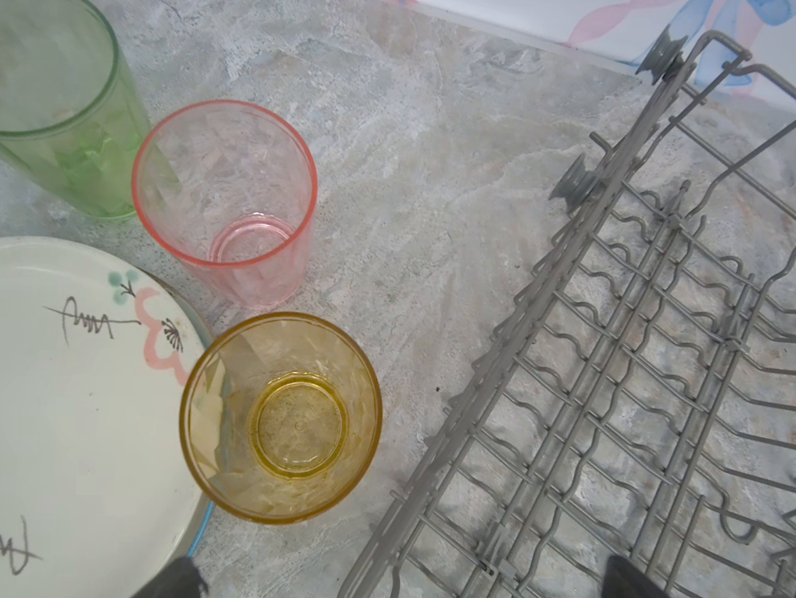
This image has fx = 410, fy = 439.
Which way, and how far, should the hand shift sideways to be centered on the green tumbler at (48,50), in m? Answer: 0.177 metres left.
Give the distance from the end effector fingertips to the cream floral plate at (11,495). Use m. Answer: About 0.220 metres.
What's the spacing between the jaw tips and the pink tumbler at (248,203), in m? Answer: About 0.263 metres.
How much further along its pointing direction must the tool tip go to reach the level of the green tumbler at (48,50), in m? Answer: About 0.192 metres.
